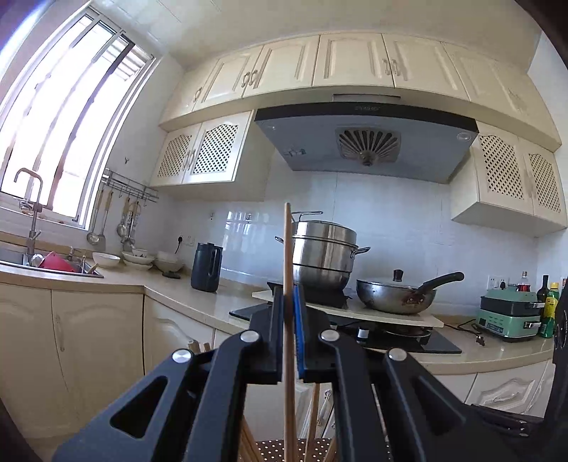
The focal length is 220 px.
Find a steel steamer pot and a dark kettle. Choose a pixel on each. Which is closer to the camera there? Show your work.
Steel steamer pot: at (326, 249), depth ≈ 76.2 cm
Dark kettle: at (206, 272), depth ≈ 99.0 cm
Compare the depths: 76.2 < 99.0
Closer to the camera: steel steamer pot
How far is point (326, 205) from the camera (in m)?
1.180
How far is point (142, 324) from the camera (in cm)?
75.2
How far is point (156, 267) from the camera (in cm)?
125.0
